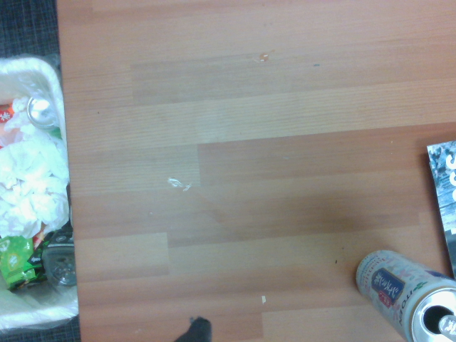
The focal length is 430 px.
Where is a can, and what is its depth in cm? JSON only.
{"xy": [414, 296], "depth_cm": 29.7}
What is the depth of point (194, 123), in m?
0.440
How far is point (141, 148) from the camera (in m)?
0.439
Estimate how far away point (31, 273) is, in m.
0.804
